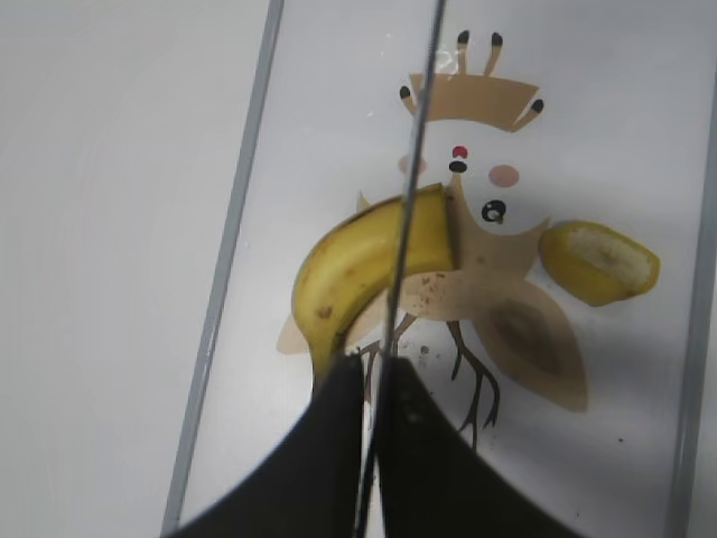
Q1. If this photo were rotated 90 degrees clockwise, would the chunk end up above or below the banana?
A1. below

Q2. To pan the camera from the banana toward the chunk, which way should it not turn, right or left?
A2. left

